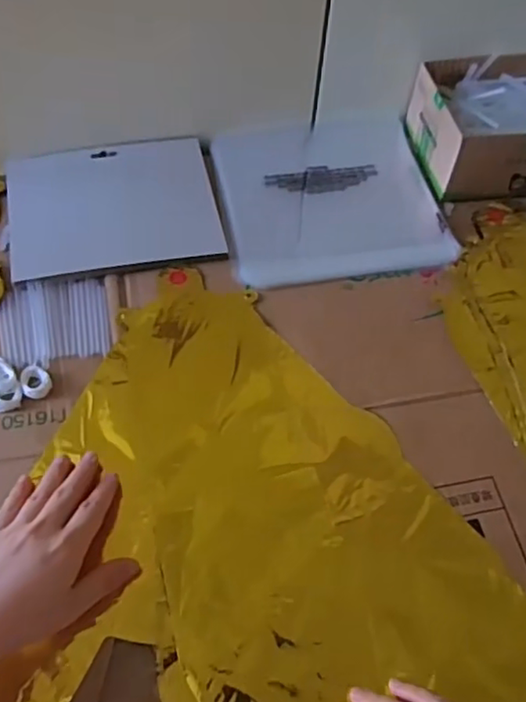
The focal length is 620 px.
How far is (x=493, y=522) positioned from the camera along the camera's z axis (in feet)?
1.487

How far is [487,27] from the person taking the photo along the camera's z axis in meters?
0.770

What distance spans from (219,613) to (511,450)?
0.264 m

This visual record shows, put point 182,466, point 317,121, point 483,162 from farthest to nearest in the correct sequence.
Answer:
point 317,121 → point 483,162 → point 182,466

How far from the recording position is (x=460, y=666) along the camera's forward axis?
0.389 metres

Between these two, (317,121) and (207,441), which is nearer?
(207,441)

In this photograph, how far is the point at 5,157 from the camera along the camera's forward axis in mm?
654

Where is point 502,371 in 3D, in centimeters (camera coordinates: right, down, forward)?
(20.3, 1.9, 52.9)

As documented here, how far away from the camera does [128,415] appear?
487mm

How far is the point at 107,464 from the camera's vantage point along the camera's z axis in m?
0.465

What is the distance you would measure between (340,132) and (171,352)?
0.342 meters

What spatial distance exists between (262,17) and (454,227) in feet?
0.946

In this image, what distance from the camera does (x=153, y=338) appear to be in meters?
0.527

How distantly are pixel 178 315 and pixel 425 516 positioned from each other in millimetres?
266

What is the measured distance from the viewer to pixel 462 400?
19.98 inches

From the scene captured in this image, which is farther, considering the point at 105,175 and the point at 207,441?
the point at 105,175

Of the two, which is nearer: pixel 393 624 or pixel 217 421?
pixel 393 624

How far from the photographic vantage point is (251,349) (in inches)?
20.86

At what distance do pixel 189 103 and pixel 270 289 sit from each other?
251 mm

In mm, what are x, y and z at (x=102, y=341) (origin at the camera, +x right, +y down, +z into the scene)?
(-137, -7, 532)

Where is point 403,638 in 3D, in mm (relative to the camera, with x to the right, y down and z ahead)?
(97, 198, 403)

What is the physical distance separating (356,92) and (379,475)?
542 mm

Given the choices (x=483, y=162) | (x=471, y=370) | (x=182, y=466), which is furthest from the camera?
(x=483, y=162)
